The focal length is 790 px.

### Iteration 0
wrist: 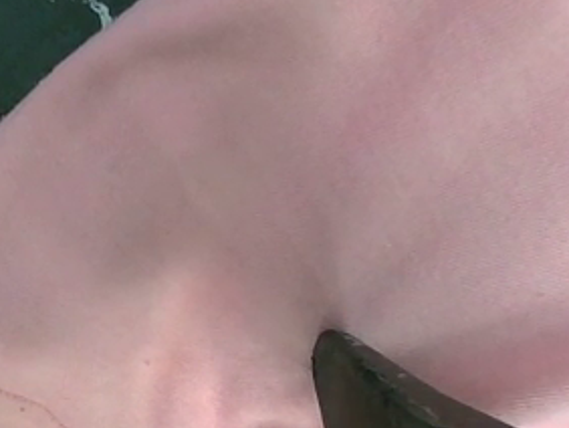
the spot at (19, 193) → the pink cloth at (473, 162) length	3.2 inches
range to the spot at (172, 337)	6.0 inches
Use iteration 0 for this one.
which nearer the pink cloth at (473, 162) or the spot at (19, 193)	the pink cloth at (473, 162)
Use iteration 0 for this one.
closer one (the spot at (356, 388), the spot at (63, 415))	the spot at (356, 388)

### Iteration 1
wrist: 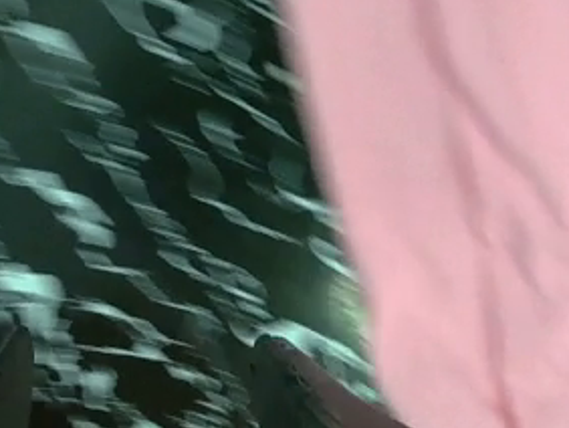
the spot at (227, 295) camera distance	15.0 inches

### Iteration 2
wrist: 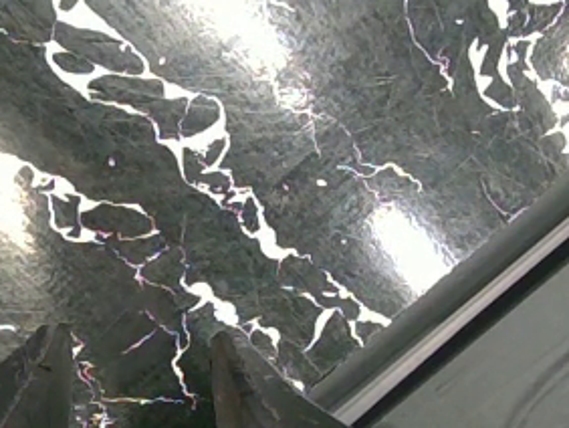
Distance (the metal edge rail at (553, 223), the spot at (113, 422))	8.6 inches
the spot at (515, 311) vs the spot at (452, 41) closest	the spot at (452, 41)
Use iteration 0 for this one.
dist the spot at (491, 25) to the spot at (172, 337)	3.1 inches
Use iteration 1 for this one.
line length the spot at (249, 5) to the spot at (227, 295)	5.4 inches
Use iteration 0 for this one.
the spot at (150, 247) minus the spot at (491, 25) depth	1.2 inches
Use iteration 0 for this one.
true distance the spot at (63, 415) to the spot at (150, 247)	2.0 inches
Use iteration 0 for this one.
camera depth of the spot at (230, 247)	5.5 inches
